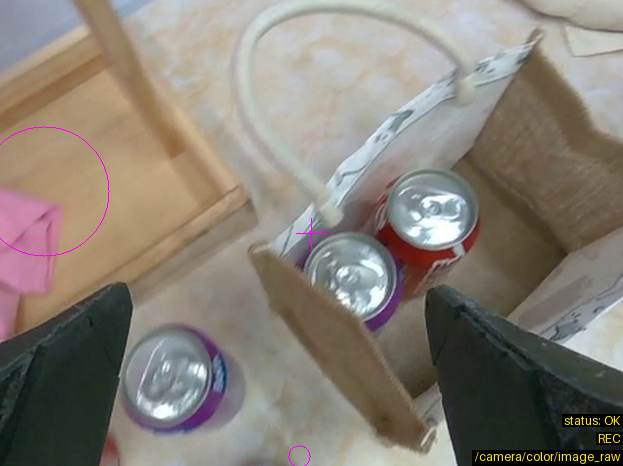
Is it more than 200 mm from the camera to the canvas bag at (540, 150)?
yes

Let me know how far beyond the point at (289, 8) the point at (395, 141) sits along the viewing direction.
by 77 mm

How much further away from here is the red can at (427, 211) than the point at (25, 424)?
Estimated 242 mm.

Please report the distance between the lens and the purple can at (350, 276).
It's roughly 315 mm from the lens.

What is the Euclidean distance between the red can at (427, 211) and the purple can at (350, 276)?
My estimate is 63 mm.

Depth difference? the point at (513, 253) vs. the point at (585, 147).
by 120 mm

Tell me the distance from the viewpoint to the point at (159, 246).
Looks like 388 mm.

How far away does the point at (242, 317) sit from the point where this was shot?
Maybe 423 mm.

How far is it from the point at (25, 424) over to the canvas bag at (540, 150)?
Straight line: 348 mm.

